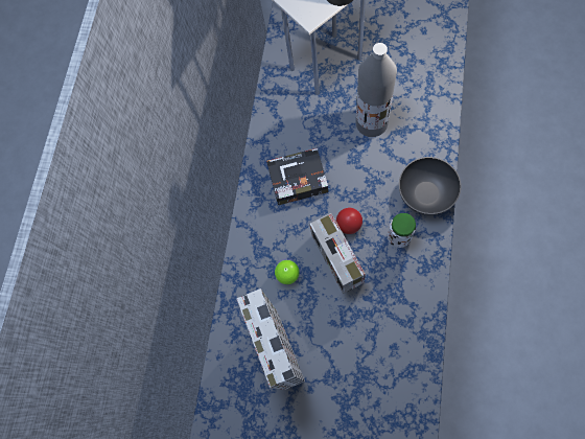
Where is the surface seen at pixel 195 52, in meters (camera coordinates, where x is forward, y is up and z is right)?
(1.586, 0.490, -0.283)

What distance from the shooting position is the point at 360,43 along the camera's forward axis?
1425 millimetres

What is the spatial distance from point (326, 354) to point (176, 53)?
88.3 centimetres

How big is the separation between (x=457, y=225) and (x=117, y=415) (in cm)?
158.4

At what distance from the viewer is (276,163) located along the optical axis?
4.471 feet

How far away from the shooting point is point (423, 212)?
127.4 cm

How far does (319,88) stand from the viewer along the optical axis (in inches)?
56.95

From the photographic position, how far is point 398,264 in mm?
1291

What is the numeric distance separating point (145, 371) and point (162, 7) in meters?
0.949

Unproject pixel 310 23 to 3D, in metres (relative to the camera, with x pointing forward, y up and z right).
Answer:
(1.210, 0.443, 0.043)

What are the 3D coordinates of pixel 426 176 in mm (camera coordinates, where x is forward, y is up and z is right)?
(1355, 113, 350)

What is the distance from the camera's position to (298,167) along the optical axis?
1.353m

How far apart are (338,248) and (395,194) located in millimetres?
247

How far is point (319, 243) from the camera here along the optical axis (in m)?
1.247

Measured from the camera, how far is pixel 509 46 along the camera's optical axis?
2539mm

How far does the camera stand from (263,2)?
108.14 inches
